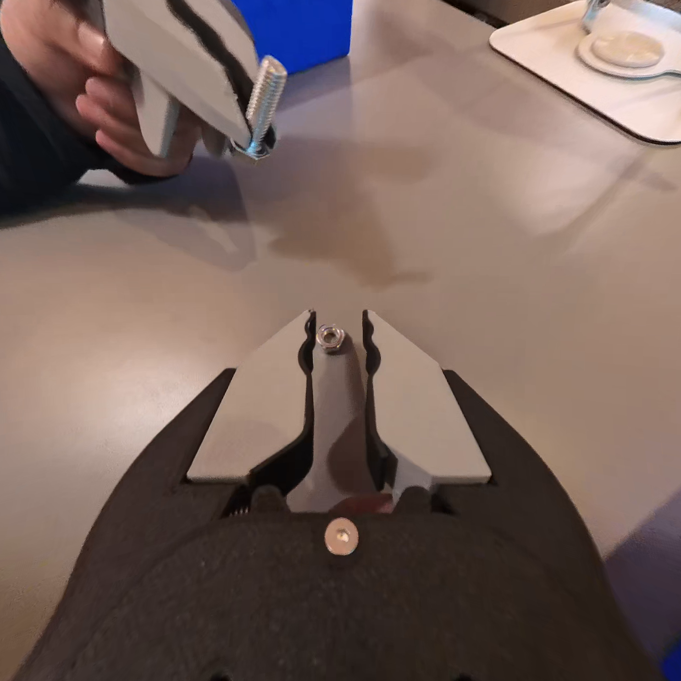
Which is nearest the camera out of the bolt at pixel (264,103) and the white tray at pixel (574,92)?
That's the bolt.
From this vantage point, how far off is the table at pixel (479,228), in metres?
It's 0.211 meters away.
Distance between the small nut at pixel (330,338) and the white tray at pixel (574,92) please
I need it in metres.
Somewhere around 0.333 meters.
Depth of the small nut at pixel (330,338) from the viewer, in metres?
It's roughly 0.178 meters from the lens.
